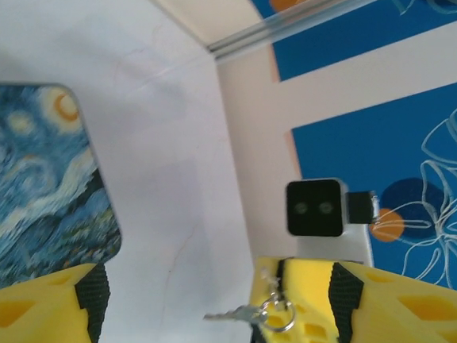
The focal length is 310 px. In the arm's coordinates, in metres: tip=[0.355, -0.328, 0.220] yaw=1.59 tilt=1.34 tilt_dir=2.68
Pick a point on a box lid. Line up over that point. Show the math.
Box lid: at (22, 187)
Going straight down, the gripper lands: left of the picture
Offset right in the picture: about -0.001 m
Offset up in the picture: about 0.064 m
Picture right, in the arm's axes = (cos(yaw), sin(yaw)) = (cos(1.59), sin(1.59)) = (-0.019, 1.000)
Picture up, in the arm's axes = (-sin(yaw), cos(yaw)) = (-1.000, -0.019)
Move = offset right * picture right + offset up * picture up = -0.001 * (-0.019, 1.000) + 0.064 * (-1.000, -0.019) = (-0.064, -0.002) m
Goal = tip + move = (0.355, -0.328) + (-0.064, -0.002) = (0.291, -0.330) m
Distance to move = sqrt((-0.064)^2 + (-0.002)^2) = 0.064 m
Lined up before moving (within 0.02 m)? 0.064 >= 0.02, so no
